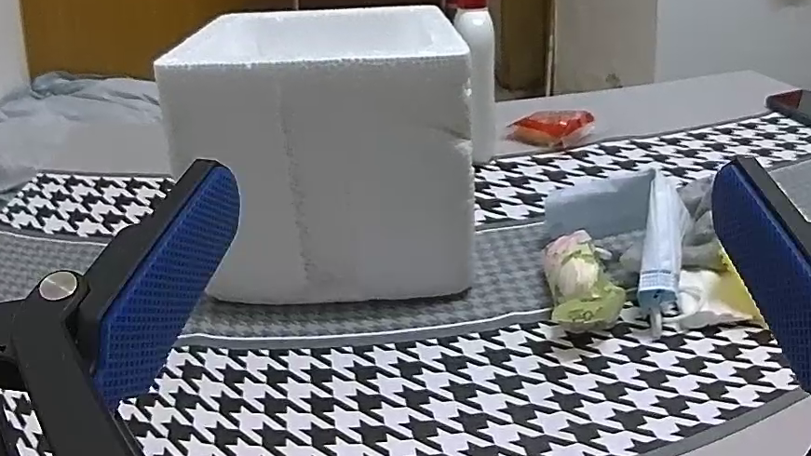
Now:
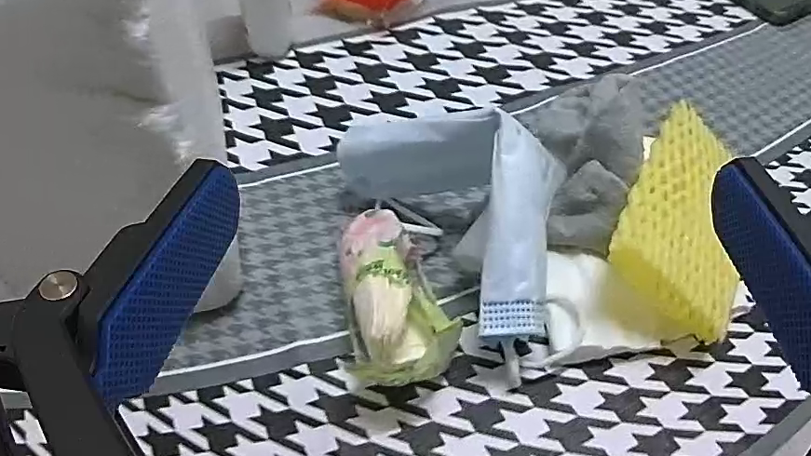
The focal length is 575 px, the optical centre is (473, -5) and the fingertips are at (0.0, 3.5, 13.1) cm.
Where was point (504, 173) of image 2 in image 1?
[657, 202]
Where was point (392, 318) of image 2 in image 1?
[587, 276]
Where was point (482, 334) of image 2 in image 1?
[639, 294]
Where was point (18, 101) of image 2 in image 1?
[382, 127]
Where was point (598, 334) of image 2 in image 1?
[712, 307]
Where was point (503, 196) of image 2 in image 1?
[655, 215]
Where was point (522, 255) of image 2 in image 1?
[667, 248]
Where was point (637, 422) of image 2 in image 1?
[736, 361]
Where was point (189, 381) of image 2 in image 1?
[432, 333]
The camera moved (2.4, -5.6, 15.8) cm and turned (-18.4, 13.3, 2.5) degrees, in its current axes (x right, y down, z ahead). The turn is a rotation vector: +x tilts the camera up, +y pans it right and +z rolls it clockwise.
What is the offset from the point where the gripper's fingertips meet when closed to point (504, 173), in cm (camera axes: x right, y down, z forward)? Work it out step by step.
In image 1: (657, 202)
Lens distortion: too large to triangulate
Depth by eye ≈ 21.0 cm
Right of the camera ≈ 1.2 cm
Down from the camera ≈ 6.7 cm
Offset = (right, down, depth) − fingertips = (1.2, 6.7, 21.0) − (0.0, 3.5, 13.1) = (1.2, 3.2, 7.9) cm
Between the fingers? no
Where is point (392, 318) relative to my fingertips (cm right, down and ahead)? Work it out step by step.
In image 1: (587, 276)
Lens distortion: large, but it has little effect on this depth
Corrected for the turn = (587, 276) rotated by (18.4, -13.3, -2.5) degrees = (454, 67)
Disparity in y = 67 − 318 = -251 px
Pixels from centre = 67 − (-5) = 72 px
Depth = (focal length × move down − pixels from centre × move ahead) ÷ disparity = (575 × (-5.6) − 72 × 15.8) ÷ (-251) = (-3220 − 1137.6) ÷ (-251) = -4357.6 ÷ (-251) = 17.4 cm
Right of the camera ≈ -2.8 cm
Down from the camera ≈ 11.1 cm
Offset = (right, down, depth) − fingertips = (-2.8, 11.1, 17.4) − (0.0, 3.5, 13.1) = (-2.8, 7.6, 4.3) cm
Between the fingers? no
